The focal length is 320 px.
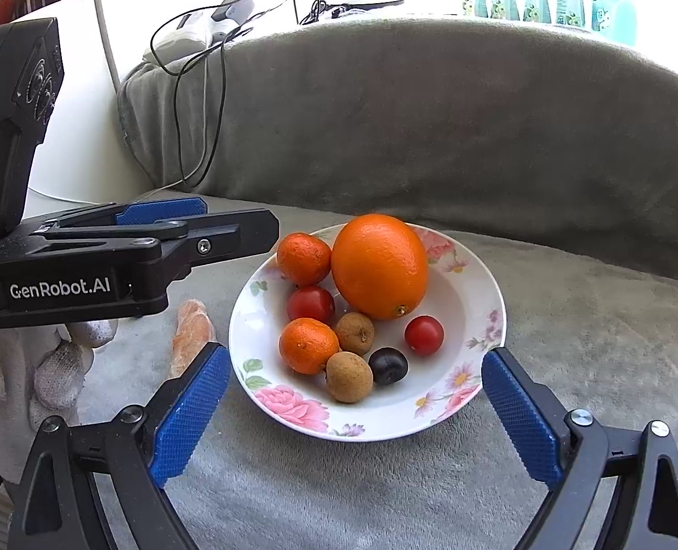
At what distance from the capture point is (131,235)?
8.5 centimetres

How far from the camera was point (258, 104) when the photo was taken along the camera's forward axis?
0.303m

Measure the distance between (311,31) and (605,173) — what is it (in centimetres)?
29.2

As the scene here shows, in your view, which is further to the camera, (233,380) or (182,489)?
(233,380)

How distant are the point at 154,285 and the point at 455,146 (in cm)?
25.9

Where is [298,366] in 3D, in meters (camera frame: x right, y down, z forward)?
(-0.024, 0.054, 0.184)

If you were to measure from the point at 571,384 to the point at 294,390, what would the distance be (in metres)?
0.177

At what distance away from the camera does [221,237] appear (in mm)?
116

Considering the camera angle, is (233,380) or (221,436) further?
(233,380)

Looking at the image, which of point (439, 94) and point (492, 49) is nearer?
point (492, 49)

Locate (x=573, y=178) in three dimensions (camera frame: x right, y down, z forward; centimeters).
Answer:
(20.4, -8.2, 21.8)

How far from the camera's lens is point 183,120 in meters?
0.357

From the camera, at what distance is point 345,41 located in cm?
22.5

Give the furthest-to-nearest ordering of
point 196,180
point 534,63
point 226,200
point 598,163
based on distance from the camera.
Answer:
point 196,180 → point 226,200 → point 598,163 → point 534,63

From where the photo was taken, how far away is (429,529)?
0.404ft

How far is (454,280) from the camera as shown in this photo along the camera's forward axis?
0.220 meters

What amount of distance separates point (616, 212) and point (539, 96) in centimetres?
13.1

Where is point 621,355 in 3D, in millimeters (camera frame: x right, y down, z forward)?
(203, 63, 162)

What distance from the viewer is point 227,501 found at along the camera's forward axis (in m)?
0.145

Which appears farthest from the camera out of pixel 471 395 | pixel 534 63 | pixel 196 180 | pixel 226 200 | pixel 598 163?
pixel 196 180

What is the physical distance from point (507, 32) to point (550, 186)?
0.139 m

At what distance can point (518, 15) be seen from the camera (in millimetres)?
377

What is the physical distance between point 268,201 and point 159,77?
9.48 inches
